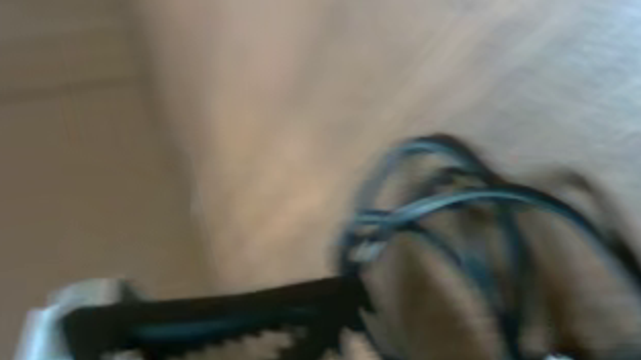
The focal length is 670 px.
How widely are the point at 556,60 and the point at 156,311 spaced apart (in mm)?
121

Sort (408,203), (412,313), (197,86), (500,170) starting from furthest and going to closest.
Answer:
(197,86) > (412,313) > (408,203) > (500,170)

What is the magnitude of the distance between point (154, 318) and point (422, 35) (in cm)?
10.5

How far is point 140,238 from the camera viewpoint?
2.544 feet

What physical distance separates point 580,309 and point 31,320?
697 mm

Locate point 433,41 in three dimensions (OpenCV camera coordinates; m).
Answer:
(0.031, -0.037, 0.183)

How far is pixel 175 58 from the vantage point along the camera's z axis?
61.7cm

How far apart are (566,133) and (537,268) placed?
0.123ft

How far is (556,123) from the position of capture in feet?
0.456

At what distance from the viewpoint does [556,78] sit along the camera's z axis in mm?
136

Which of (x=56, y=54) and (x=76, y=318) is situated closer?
(x=76, y=318)

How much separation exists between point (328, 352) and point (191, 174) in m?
0.555

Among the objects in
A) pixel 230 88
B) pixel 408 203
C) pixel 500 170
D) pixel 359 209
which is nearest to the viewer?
pixel 500 170

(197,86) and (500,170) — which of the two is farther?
(197,86)

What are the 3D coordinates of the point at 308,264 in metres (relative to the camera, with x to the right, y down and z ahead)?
(-0.005, 0.046, 0.362)

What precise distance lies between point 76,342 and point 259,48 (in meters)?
0.206

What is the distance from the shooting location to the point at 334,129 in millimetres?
273

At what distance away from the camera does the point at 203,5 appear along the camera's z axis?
1.483 feet

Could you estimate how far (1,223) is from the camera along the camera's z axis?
2.471 feet

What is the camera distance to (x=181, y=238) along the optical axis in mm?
785

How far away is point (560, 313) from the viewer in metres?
0.151

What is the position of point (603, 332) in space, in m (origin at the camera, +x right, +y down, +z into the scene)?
(0.062, 0.033, 0.137)

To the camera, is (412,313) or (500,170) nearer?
(500,170)
